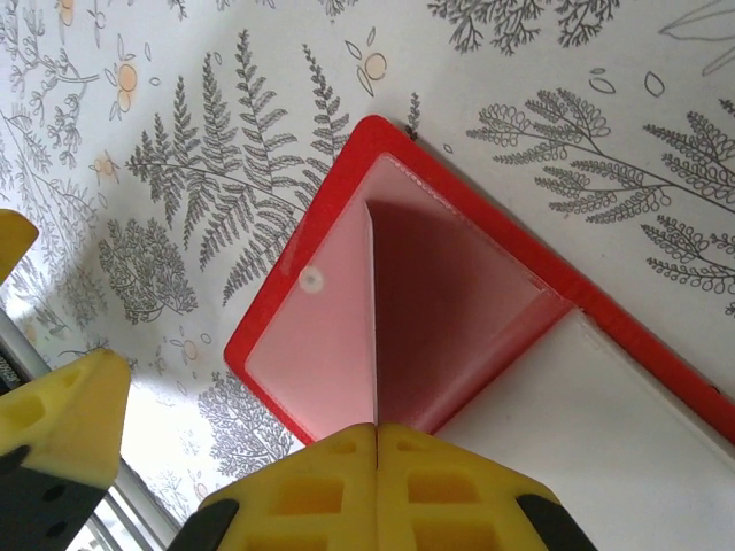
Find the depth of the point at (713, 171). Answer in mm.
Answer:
Looks like 94 millimetres.
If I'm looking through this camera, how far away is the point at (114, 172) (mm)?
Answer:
I'd estimate 210 millimetres.
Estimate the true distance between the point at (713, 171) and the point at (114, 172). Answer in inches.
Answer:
~9.0 inches
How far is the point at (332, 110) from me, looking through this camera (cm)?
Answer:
Approximately 14.1 centimetres.
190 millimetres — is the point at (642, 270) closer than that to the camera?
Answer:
Yes
